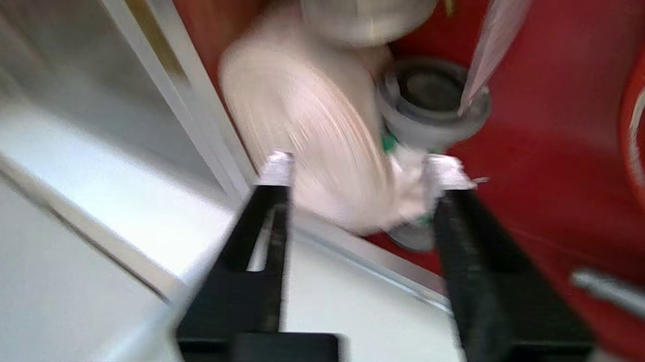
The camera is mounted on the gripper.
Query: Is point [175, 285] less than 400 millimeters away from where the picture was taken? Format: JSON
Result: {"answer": false}
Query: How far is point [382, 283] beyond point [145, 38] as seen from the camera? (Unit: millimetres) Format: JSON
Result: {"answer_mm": 133}
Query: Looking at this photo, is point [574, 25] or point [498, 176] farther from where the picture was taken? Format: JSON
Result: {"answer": "point [498, 176]"}
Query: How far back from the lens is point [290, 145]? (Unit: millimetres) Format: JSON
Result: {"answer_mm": 403}
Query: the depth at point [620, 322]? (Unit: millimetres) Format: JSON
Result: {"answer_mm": 383}
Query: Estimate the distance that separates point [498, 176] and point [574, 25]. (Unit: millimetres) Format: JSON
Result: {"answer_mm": 197}
